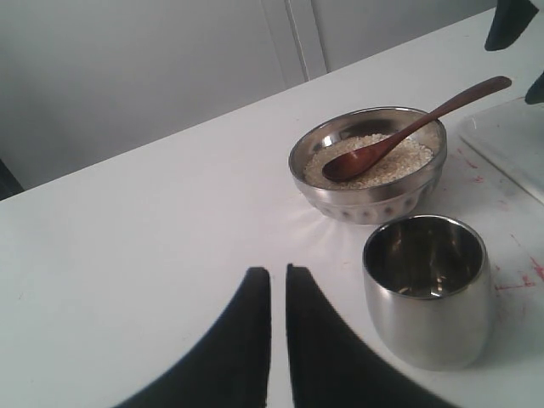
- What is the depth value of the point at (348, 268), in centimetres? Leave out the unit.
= 42.3
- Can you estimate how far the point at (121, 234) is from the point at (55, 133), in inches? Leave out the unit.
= 23.1
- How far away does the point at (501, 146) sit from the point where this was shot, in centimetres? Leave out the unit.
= 47.2
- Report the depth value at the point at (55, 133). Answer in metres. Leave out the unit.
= 1.029
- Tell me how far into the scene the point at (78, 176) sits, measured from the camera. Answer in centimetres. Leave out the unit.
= 75.9
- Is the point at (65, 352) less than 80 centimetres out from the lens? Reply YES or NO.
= YES
